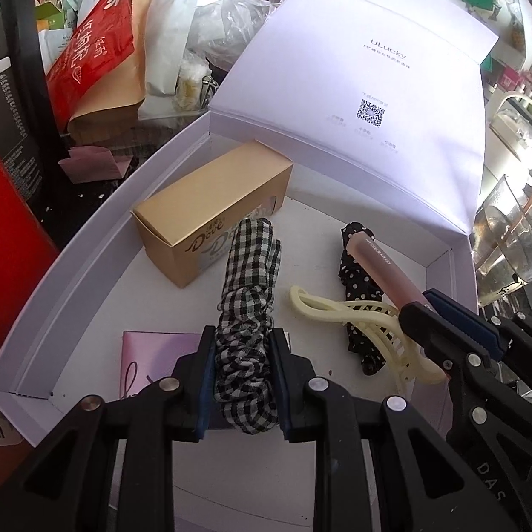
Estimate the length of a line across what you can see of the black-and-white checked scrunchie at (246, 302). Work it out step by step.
Actual size ~ 2.5 cm
Edge pixels: (217, 325), (273, 326)
Size in pixels = sqrt((273 - 217)**2 + (326 - 325)**2) = 56 px
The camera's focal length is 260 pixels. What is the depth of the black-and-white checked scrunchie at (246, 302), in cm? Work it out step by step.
Depth = focal length * actual size / size in pixels = 260 * 2.5 / 56 = 11.6 cm
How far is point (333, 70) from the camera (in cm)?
15.1
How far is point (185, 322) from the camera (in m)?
0.15
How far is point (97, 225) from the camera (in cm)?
11.6
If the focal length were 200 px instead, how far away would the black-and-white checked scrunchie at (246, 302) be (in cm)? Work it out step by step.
Depth = focal length * actual size / size in pixels = 200 * 2.5 / 56 = 8.9 cm
